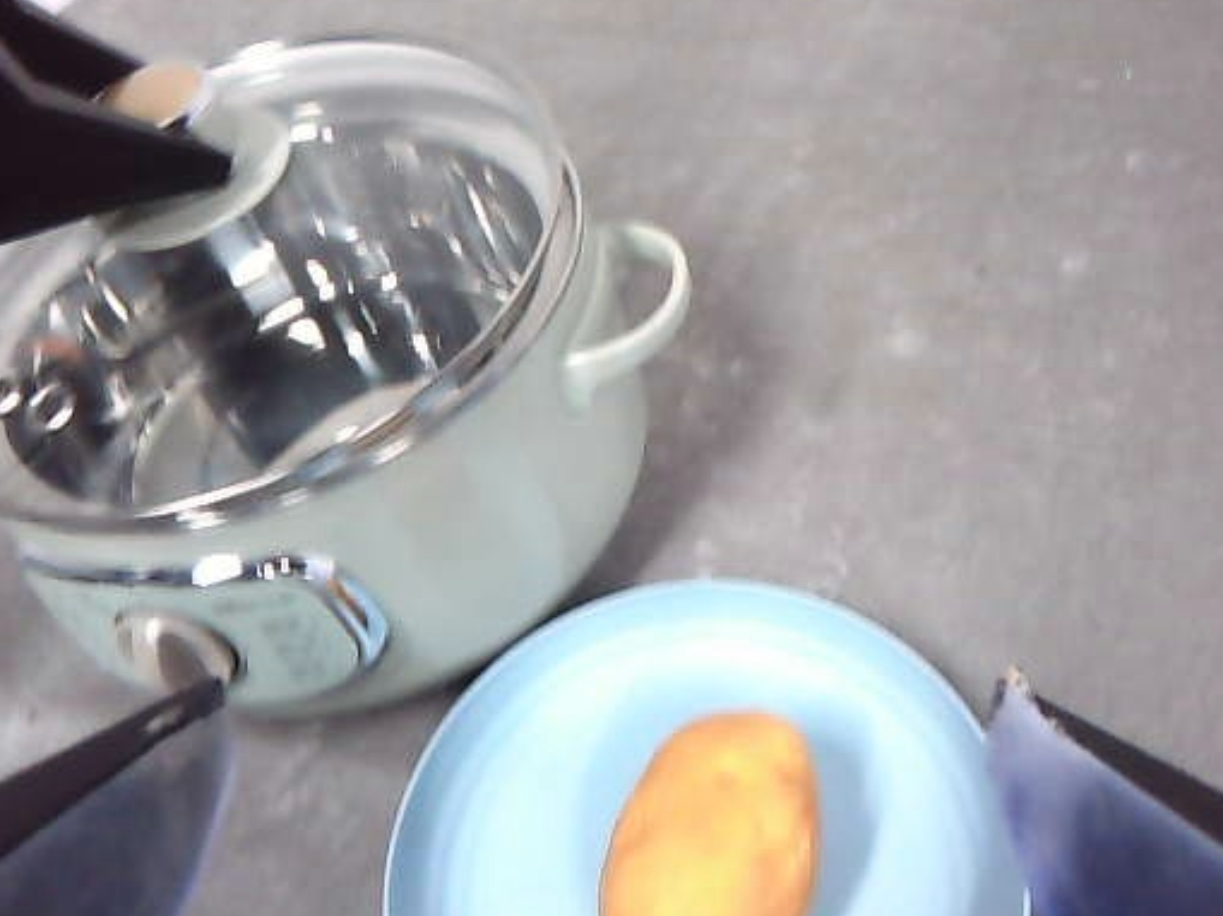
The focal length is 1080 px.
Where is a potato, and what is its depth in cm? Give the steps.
Position in the image: (714, 859)
Edge pixels: (615, 829), (813, 890)
Span in pixels = √((813 - 615)² + (890 - 829)²) = 207 px
Actual span ≈ 5.9 cm
Depth = focal length × actual span / span in pixels = 1080 × 5.9 / 207 = 30.8 cm
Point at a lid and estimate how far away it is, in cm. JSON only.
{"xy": [359, 215], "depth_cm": 47.4}
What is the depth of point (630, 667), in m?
0.407
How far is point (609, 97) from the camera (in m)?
0.673
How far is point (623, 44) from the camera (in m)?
0.709
